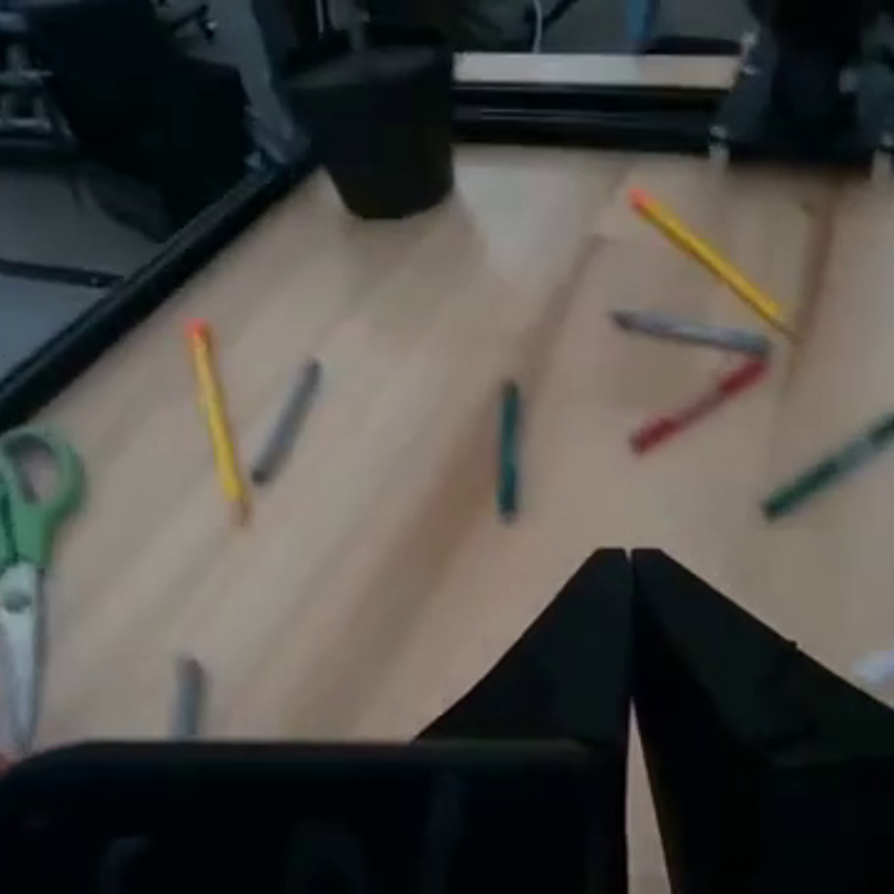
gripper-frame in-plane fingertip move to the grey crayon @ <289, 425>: 0.152 metres left, 0.070 metres down.
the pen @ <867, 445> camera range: 0.357 metres.
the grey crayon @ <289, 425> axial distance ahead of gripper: 0.291 metres.
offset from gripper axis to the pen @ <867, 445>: 0.123 metres right, 0.063 metres down.
